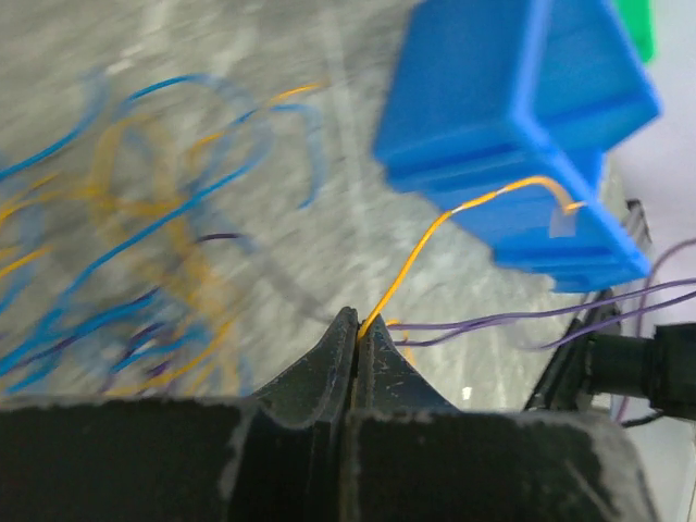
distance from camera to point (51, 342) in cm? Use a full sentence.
The camera sees point (51, 342) at a depth of 18.7 centimeters.
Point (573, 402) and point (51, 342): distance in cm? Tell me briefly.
Straight-line distance, point (573, 402) to point (51, 342): 44.5 centimeters.
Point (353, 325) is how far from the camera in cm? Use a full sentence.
The depth of point (353, 325) is 12.6 centimeters.
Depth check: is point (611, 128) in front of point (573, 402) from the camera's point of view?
Yep.
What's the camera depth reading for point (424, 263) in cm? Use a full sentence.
From the lens, point (424, 263) is about 33.3 centimeters away.
